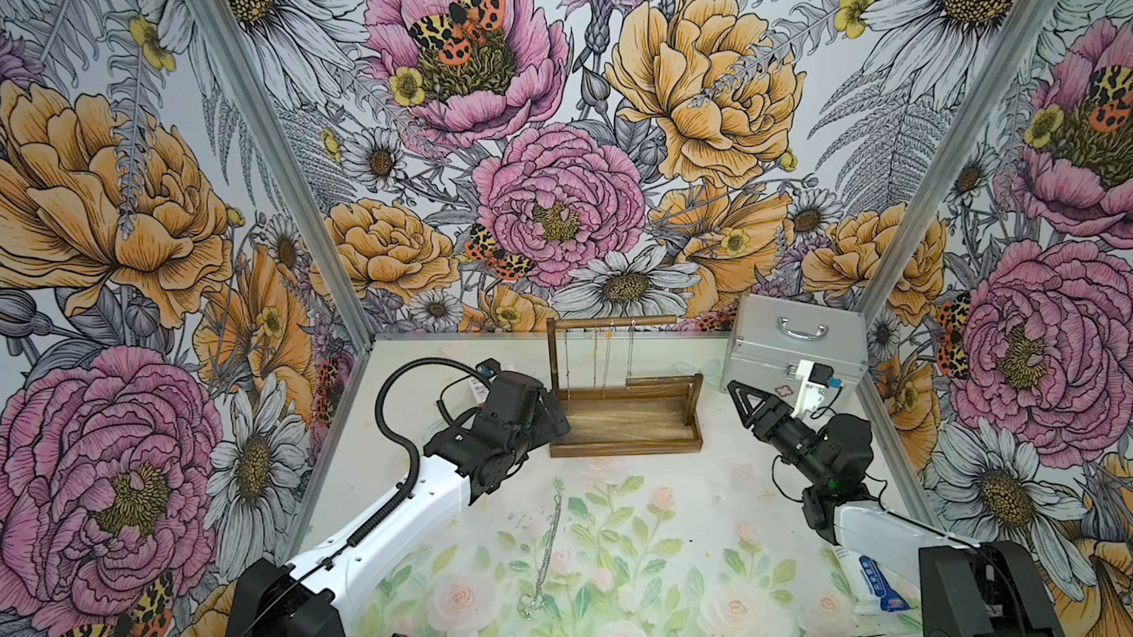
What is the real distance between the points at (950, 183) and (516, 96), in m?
0.800
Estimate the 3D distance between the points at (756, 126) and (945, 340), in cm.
53.3
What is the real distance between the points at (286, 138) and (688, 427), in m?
0.922
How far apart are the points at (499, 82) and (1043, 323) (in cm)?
92.1
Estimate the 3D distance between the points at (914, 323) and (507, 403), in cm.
89.4
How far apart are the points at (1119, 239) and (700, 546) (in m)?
0.719
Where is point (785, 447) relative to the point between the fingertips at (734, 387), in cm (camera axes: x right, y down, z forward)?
5.3, 8.7, -8.3
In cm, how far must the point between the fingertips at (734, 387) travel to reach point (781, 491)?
17.8
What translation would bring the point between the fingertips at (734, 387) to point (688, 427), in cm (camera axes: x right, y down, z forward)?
-3.3, 8.4, 22.0
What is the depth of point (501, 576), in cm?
87.8
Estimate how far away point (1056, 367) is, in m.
0.739
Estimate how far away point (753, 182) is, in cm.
98.7
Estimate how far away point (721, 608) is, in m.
0.841
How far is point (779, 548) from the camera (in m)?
0.915
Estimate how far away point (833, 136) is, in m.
0.913
